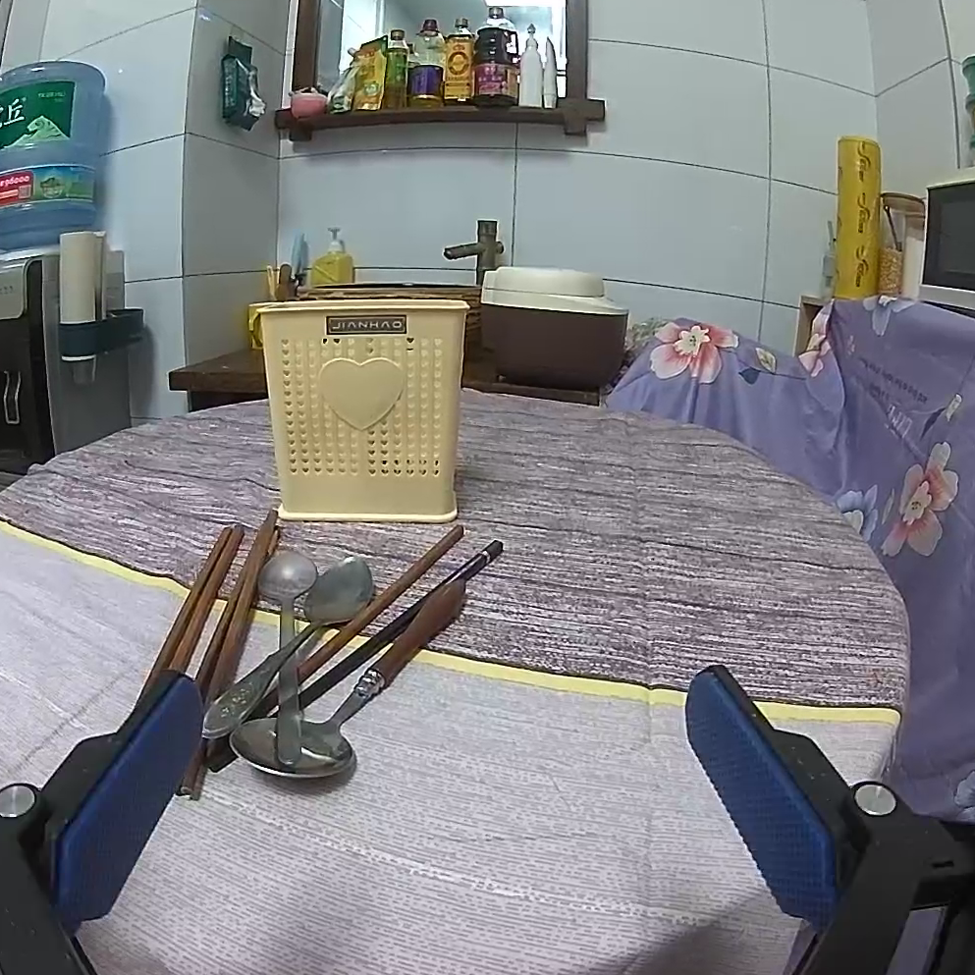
As the crow flies, the cream perforated utensil holder located at (366, 413) to the dark-handled utensil located at (408, 644) is 7.0 inches.
Seen from the camera, of the cream perforated utensil holder and the table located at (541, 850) the further one is the cream perforated utensil holder.
The real-world width of the cream perforated utensil holder is close to 5.1 inches.
The dark-handled utensil is at a depth of 11.4 inches.
